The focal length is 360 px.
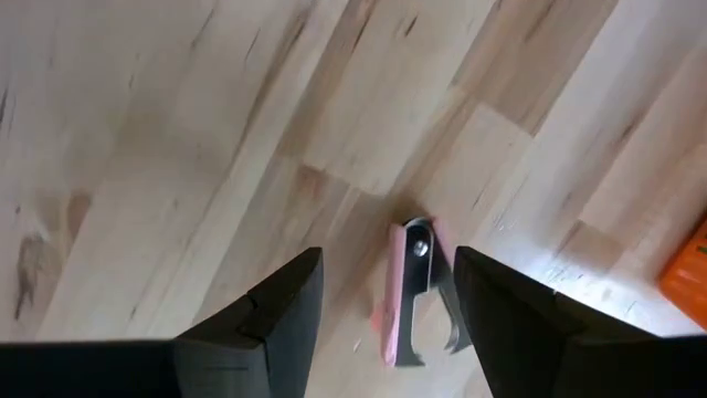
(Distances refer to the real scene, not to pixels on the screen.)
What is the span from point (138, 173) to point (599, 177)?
18.1 centimetres

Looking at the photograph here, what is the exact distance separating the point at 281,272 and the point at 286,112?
0.055 metres

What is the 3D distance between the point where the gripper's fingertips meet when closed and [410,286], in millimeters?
28

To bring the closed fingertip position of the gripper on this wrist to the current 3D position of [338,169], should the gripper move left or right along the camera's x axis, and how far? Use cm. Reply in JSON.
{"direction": "left", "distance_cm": 1.8}

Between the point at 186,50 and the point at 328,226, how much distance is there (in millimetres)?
73

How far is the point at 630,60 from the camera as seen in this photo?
14.2 cm

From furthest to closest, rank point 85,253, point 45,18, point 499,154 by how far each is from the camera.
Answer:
1. point 499,154
2. point 85,253
3. point 45,18

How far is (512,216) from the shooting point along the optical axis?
15.2cm

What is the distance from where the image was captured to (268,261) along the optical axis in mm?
132

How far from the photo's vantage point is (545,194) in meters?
0.153

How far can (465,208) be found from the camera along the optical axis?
14.5 centimetres

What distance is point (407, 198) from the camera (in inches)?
5.41

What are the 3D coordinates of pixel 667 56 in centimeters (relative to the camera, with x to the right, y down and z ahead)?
(12.7, -5.9, 14.6)

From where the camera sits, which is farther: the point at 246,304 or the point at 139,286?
the point at 139,286

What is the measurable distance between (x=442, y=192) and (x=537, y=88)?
0.176 feet

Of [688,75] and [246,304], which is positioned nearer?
[246,304]

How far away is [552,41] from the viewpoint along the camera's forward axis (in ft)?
0.433

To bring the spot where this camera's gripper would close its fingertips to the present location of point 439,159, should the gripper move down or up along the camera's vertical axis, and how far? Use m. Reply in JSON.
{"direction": "up", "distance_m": 0.033}

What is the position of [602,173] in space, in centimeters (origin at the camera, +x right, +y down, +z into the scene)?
(10.7, -1.1, 15.7)

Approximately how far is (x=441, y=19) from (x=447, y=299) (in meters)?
0.100

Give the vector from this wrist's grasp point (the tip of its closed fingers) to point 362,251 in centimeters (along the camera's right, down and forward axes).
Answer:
(-1.0, 0.2, 3.1)

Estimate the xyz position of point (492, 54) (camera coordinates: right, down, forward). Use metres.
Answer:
(0.047, -0.052, 0.128)

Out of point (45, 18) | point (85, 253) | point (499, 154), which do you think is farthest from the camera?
point (499, 154)

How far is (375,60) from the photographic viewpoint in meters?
0.119

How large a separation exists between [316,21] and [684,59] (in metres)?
0.154

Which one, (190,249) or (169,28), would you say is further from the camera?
(190,249)

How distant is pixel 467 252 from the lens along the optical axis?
100 millimetres
